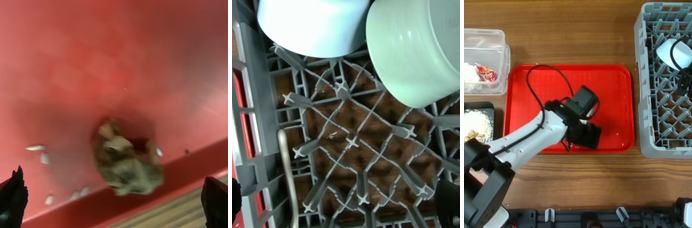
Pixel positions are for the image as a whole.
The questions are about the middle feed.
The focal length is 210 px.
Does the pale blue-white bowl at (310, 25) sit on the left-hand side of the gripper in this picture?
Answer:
yes
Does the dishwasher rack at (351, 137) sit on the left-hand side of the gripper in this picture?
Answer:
no
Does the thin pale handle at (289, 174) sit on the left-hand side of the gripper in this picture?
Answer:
yes
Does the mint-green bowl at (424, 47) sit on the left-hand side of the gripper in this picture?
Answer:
no
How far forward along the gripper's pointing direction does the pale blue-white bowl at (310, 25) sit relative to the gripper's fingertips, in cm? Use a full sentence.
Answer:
The pale blue-white bowl at (310, 25) lies ahead of the gripper tips, along the gripper axis, by 12.5 cm.
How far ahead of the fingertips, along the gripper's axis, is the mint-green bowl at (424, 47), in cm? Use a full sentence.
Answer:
Measured along the approach axis, the fingertips are short of the mint-green bowl at (424, 47) by 9.0 cm.
